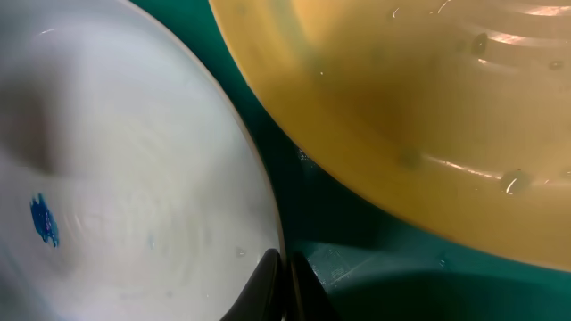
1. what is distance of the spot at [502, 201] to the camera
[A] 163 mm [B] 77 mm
B
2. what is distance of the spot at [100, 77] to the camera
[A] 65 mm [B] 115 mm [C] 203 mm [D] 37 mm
B
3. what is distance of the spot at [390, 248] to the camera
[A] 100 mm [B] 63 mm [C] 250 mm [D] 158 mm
A
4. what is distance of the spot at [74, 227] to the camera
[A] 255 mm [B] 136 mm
B
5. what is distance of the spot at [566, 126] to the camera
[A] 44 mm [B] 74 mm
B
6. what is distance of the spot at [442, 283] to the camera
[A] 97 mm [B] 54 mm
A
